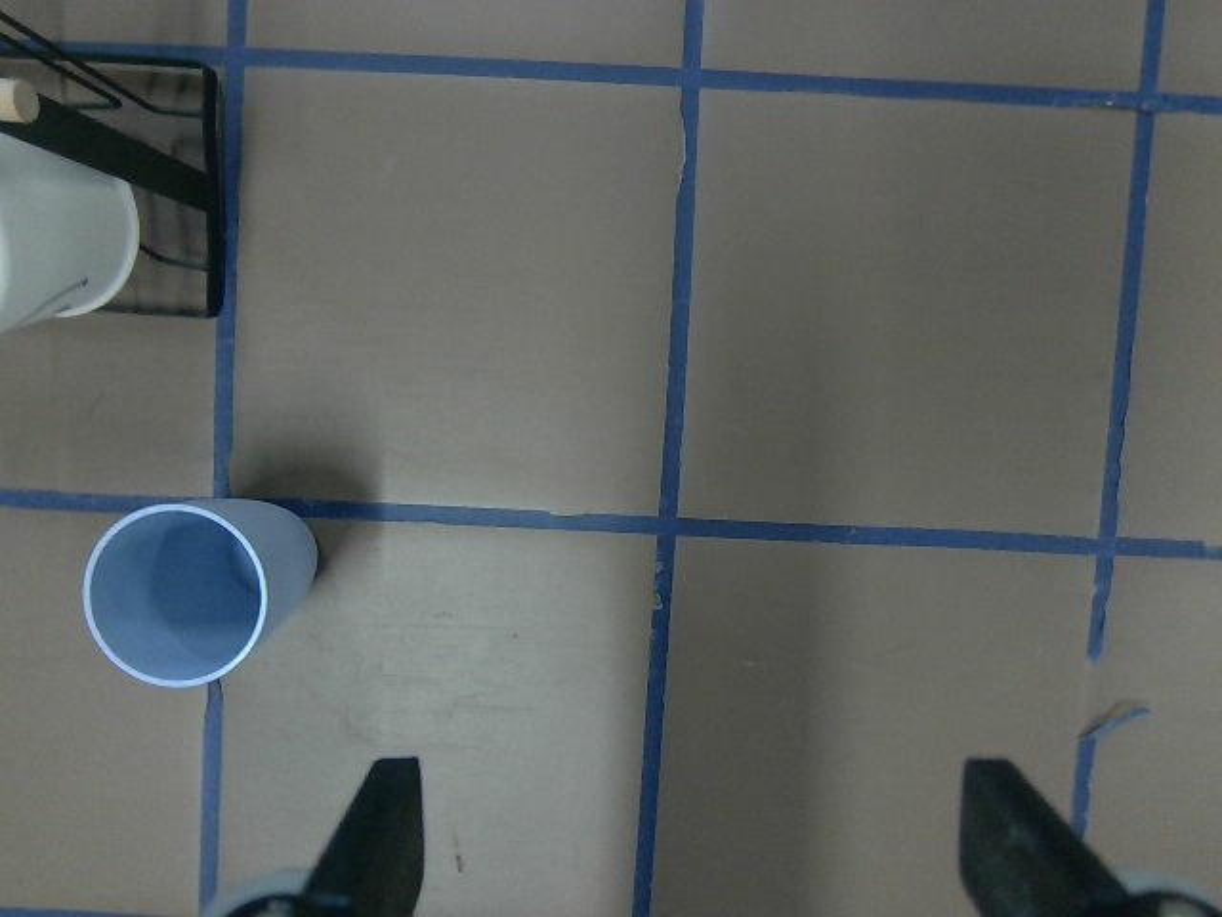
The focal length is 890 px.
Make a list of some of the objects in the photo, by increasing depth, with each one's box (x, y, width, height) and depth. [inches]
white cup: [0, 134, 139, 198]; 14.0 in
blue plastic cup: [82, 499, 235, 189]; 17.2 in
black wire rack: [0, 8, 225, 309]; 18.0 in

